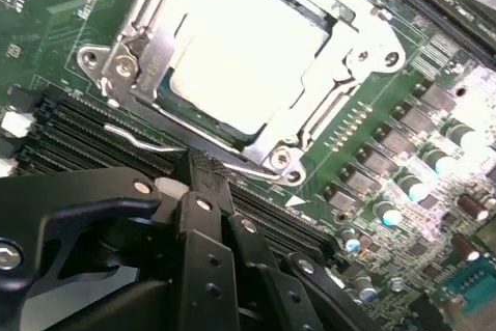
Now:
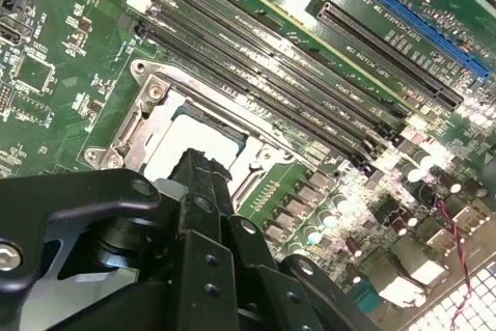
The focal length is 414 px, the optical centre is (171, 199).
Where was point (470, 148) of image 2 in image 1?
out of view
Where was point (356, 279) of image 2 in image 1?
[472, 255]
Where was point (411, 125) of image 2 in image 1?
out of view
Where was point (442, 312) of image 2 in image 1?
out of view
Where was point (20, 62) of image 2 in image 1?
out of view
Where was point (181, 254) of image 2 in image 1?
on the gripper
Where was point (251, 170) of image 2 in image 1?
[335, 83]
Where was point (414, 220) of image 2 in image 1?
out of view
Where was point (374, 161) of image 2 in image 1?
out of view
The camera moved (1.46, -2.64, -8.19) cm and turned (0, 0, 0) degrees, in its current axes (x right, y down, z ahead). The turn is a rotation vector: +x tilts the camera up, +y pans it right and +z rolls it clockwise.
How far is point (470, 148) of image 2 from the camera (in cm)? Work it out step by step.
Same point in image 1: out of view, so can't triangulate
Estimated depth ≈ 22.6 cm
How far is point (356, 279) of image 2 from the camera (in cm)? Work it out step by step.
Same point in image 1: (472, 255)
Lens distortion: too large to triangulate
Estimated depth ≈ 26.0 cm
